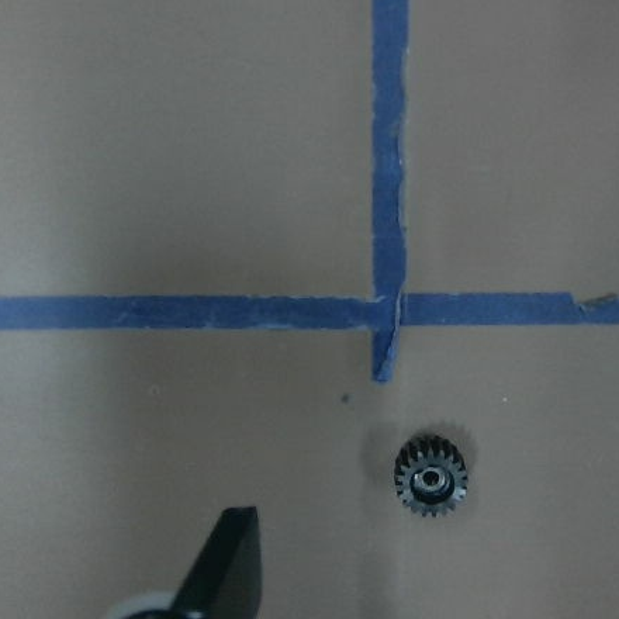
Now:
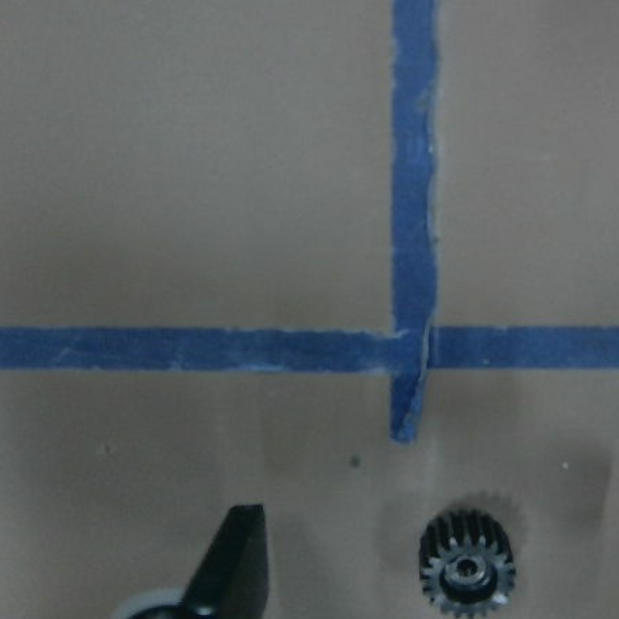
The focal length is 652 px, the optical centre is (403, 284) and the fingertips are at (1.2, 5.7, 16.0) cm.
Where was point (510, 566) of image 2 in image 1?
[463, 474]
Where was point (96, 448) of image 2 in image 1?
[147, 389]
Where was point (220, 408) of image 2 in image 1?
[241, 358]
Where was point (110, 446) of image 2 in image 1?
[157, 388]
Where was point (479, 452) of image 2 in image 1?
[439, 390]
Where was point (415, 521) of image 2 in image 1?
[392, 445]
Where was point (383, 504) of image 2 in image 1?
[367, 432]
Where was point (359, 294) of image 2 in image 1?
[348, 269]
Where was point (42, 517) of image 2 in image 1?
[104, 444]
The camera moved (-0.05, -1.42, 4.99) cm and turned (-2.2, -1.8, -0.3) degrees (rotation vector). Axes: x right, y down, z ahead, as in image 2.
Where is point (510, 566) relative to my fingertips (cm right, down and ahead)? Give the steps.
Match in image 1: (463, 474)
Lens distortion: small
With the camera's turn undone = (463, 474) rotated by (2.2, 1.8, 0.3) degrees = (482, 448)
Disparity in y = 448 - 566 = -118 px
Pixels from centre = 448 - 284 = 164 px
Depth = (focal length * move down - pixels from centre * move ahead) / disparity = (652 * (-1.42) - 164 * 4.99) / (-118) = (-925.84 - 818.36) / (-118) = -1744.2 / (-118) = 14.8 cm
Right of the camera = (x - centre x) * depth / focal length = (510 - 403) * 14.8 / 652 = 2.4 cm
Down from the camera = (y - centre y) * depth / focal length = (566 - 284) * 14.8 / 652 = 6.4 cm
Offset = (right, down, depth) - fingertips = (2.4, 6.4, 14.8) - (1.2, 5.7, 16.0) = (1.2, 0.7, -1.2) cm
Would the fingertips close on that exact spot? yes
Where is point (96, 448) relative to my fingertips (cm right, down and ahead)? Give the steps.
Match in image 1: (147, 389)
Lens distortion: small
With the camera's turn undone = (147, 389) rotated by (2.2, 1.8, 0.3) degrees = (171, 361)
Disparity in y = 361 - 448 = -87 px
Pixels from centre = 361 - 284 = 77 px
Depth = (focal length * move down - pixels from centre * move ahead) / disparity = (652 * (-1.42) - 77 * 4.99) / (-87) = (-925.84 - 384.23) / (-87) = -1310.07 / (-87) = 15.1 cm
Right of the camera = (x - centre x) * depth / focal length = (96 - 403) * 15.1 / 652 = -7.1 cm
Down from the camera = (y - centre y) * depth / focal length = (448 - 284) * 15.1 / 652 = 3.8 cm
Offset = (right, down, depth) - fingertips = (-7.1, 3.8, 15.1) - (1.2, 5.7, 16.0) = (-8.3, -1.9, -0.9) cm
Would the fingertips close on that exact spot? no
